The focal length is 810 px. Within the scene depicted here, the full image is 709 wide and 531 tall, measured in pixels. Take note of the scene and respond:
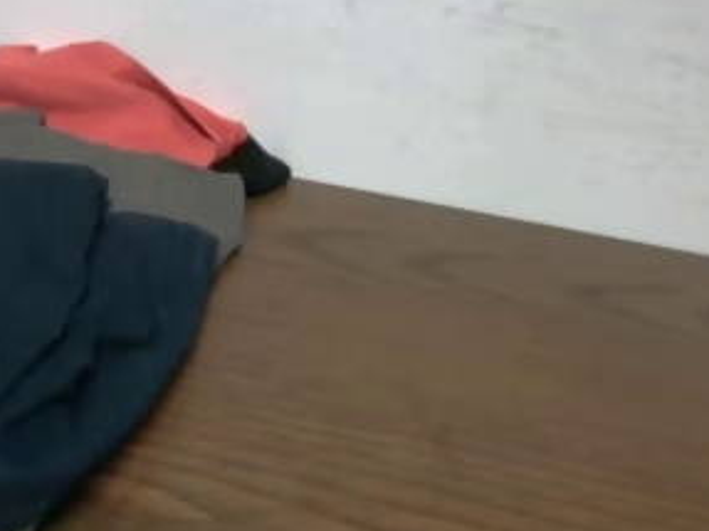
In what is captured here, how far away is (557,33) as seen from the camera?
0.560m

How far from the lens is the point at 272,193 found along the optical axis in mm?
587

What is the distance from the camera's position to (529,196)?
616 mm

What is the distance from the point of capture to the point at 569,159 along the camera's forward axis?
1.971 feet

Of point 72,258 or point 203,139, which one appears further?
point 203,139

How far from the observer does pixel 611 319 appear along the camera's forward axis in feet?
1.679

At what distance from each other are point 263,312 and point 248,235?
0.287ft

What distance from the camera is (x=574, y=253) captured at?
0.589m

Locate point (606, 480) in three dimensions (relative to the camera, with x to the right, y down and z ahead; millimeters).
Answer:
(121, 103, 373)

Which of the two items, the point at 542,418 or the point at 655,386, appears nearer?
the point at 542,418

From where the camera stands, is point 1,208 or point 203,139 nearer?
point 1,208

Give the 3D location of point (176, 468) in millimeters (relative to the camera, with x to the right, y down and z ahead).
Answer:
(-74, 85, 334)

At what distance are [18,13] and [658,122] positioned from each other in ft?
1.502

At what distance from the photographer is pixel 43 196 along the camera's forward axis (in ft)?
1.396

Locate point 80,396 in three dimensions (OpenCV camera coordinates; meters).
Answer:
(-0.110, 0.053, 0.325)

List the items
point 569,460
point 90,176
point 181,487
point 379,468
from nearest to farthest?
point 181,487 < point 379,468 < point 569,460 < point 90,176

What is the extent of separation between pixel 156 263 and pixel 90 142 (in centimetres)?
13.6

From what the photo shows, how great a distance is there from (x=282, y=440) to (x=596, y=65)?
36.5cm

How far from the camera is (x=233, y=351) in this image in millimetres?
413

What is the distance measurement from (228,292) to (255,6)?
217 mm

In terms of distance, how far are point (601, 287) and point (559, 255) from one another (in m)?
0.044

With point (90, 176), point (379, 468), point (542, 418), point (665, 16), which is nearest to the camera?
point (379, 468)

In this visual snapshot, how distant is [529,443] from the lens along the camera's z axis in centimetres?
38.8
